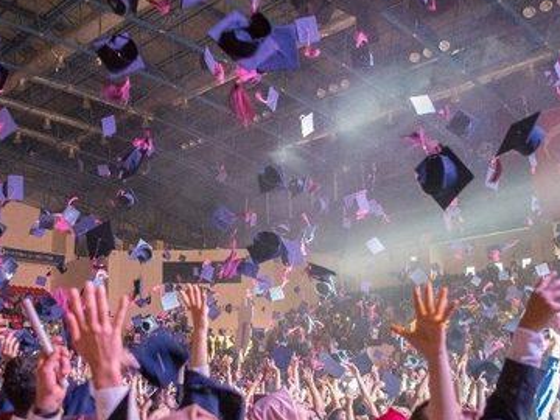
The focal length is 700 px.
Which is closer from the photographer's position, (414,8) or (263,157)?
(414,8)

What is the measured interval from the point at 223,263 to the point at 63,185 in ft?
19.5

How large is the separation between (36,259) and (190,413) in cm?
2209

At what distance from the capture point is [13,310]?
19.0m

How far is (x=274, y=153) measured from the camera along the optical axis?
20294 mm

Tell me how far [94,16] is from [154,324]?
5.68 metres

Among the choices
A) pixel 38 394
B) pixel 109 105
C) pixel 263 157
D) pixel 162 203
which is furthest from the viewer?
pixel 162 203

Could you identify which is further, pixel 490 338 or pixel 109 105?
pixel 109 105

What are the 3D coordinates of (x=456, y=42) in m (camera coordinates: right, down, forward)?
(3.47, -3.30, 14.32)

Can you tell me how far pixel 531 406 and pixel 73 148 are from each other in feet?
59.5

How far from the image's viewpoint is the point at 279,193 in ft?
74.8

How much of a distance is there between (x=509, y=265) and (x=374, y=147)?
4.94 meters

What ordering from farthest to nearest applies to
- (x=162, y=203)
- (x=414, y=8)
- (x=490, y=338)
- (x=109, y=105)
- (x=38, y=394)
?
(x=162, y=203), (x=109, y=105), (x=490, y=338), (x=414, y=8), (x=38, y=394)

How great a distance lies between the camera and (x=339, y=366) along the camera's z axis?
23.7ft

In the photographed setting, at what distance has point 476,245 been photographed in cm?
1964

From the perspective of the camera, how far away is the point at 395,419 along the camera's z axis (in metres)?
2.52

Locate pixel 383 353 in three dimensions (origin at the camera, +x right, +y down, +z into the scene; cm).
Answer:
(217, 304, 1489)

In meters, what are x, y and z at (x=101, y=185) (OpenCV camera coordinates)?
(-5.93, -0.80, 22.96)

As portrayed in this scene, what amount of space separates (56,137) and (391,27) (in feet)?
33.9

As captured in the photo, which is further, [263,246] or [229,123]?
[229,123]

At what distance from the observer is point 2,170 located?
2140cm

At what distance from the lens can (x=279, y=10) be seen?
1396 cm

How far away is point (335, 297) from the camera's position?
20.5m
